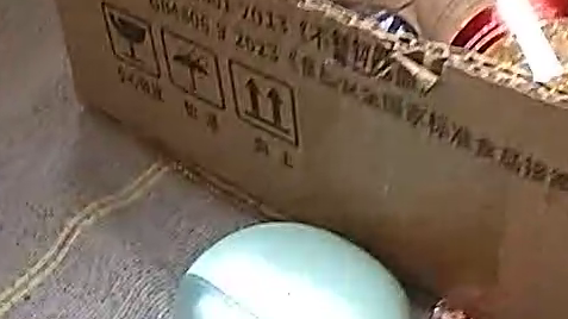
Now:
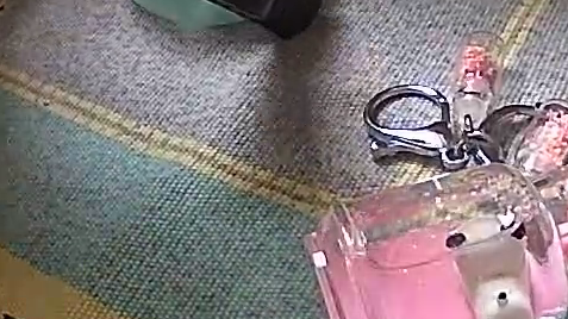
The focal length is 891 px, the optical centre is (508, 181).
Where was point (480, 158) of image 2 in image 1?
out of view
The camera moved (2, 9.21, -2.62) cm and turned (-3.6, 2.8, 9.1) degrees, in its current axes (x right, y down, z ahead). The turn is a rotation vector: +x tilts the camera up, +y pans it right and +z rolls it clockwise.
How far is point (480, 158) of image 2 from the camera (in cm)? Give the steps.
Same point in image 1: out of view, so can't triangulate
Depth by eye ≈ 19.5 cm
